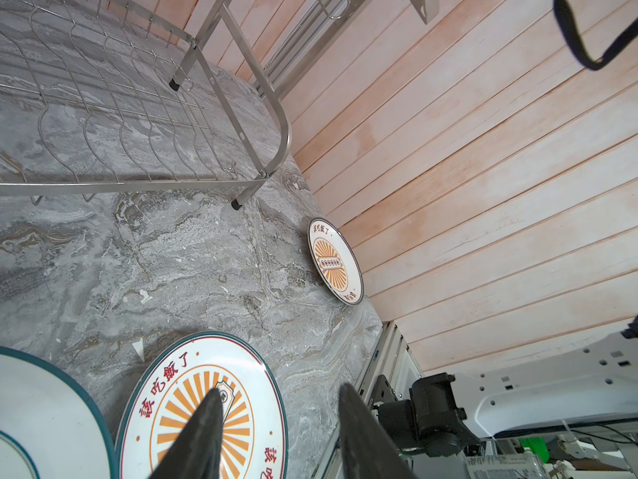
[request] left/right distance from the fingertips to the steel dish rack at 61,64
Report lengths in mm.
[reply] left 261
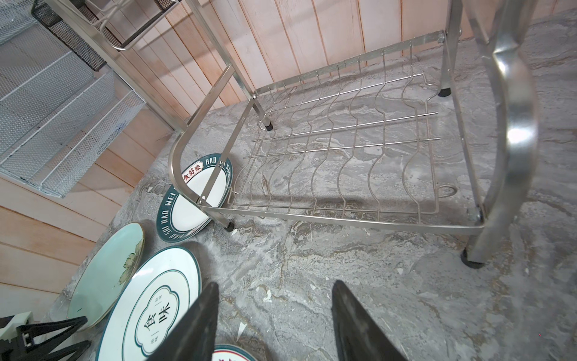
[request] left/right distance from the fingertips to the plate at 161,292
Report lengths in mm.
[reply] left 198
